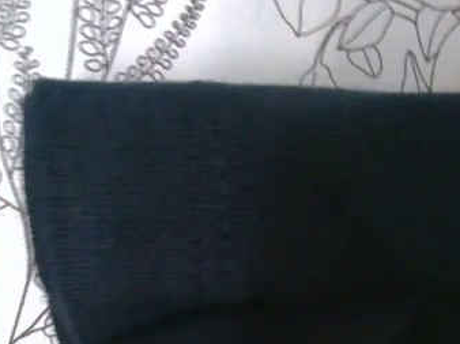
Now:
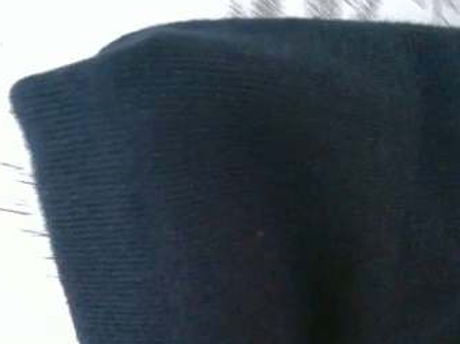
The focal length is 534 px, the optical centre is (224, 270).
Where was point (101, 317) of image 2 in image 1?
moved
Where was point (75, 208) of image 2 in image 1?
moved
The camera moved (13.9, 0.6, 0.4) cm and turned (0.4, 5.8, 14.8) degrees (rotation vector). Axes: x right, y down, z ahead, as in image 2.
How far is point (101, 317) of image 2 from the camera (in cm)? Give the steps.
Match in image 1: it moved, so can't triangulate
Depth ≈ 6.4 cm
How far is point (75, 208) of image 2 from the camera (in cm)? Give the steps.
Match in image 1: it moved, so can't triangulate
Depth ≈ 6.1 cm
